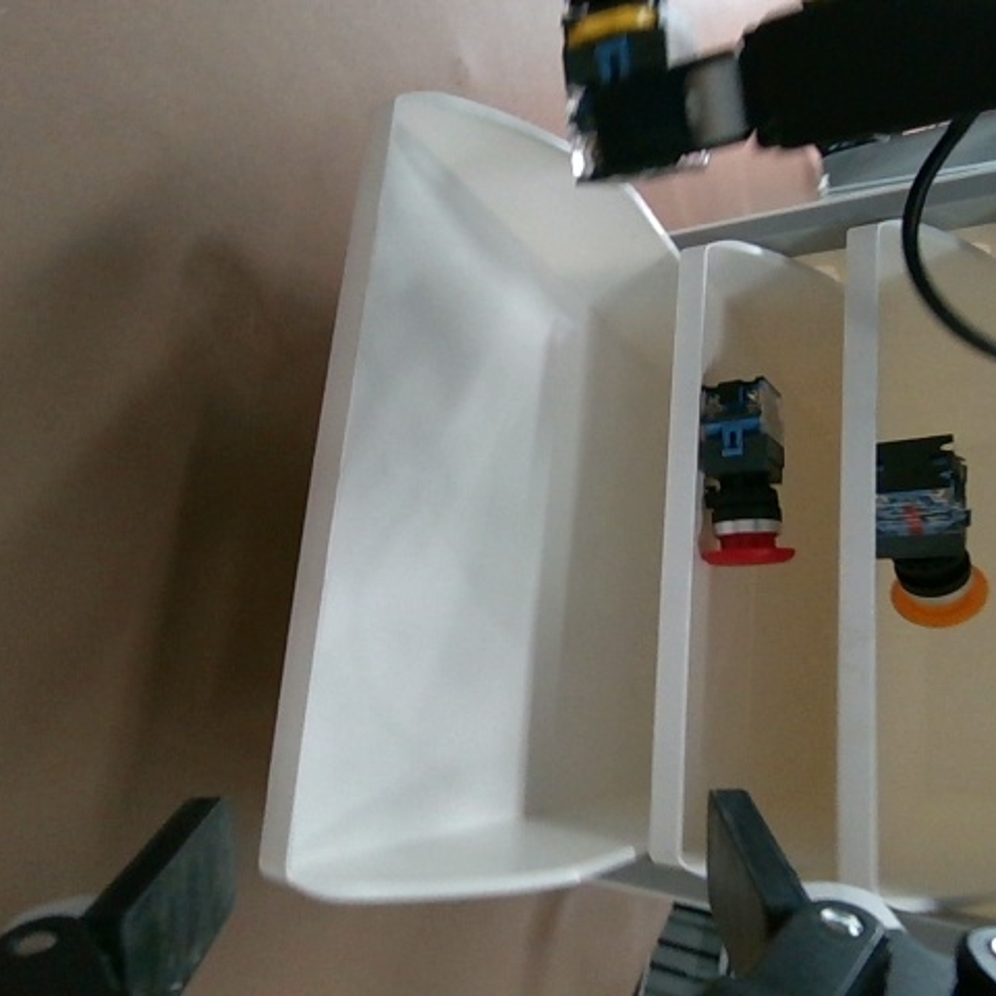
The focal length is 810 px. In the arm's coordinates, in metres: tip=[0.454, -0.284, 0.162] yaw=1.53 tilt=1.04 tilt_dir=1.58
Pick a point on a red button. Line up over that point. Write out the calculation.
Red button: pixel (741, 509)
Spot straight below the gripper: (37, 703)
Offset right in the image ≈ 0.201 m
Offset up in the image ≈ 0.052 m
Image right, in the arm's axes = (cos(yaw), sin(yaw)) = (cos(1.53), sin(1.53)) = (0.041, 0.999)
Image up, in the arm's axes = (-sin(yaw), cos(yaw)) = (-0.999, 0.041)
Move = offset right × image right + offset up × image up = 0.201 × (0.041, 0.999) + 0.052 × (-0.999, 0.041) = (-0.044, 0.203) m
New position = tip + move = (0.454, -0.284) + (-0.044, 0.203) = (0.410, -0.081) m
Distance to move = √((-0.044)² + 0.203²) = 0.208 m
Lined up already (within 0.02 m)? 0.208 ≥ 0.02, so no
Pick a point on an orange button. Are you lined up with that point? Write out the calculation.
Orange button: pixel (934, 550)
Spot straight below the gripper: (37, 703)
Offset right in the image ≈ 0.208 m
Offset up in the image ≈ 0.037 m
Image right, in the arm's axes = (cos(yaw), sin(yaw)) = (cos(1.53), sin(1.53)) = (0.041, 0.999)
Image up, in the arm's axes = (-sin(yaw), cos(yaw)) = (-0.999, 0.041)
Move = offset right × image right + offset up × image up = 0.208 × (0.041, 0.999) + 0.037 × (-0.999, 0.041) = (-0.028, 0.209) m
New position = tip + move = (0.454, -0.284) + (-0.028, 0.209) = (0.426, -0.075) m
Distance to move = √((-0.028)² + 0.209²) = 0.211 m
Lined up (within 0.02 m)? 0.211 ≥ 0.02, so no
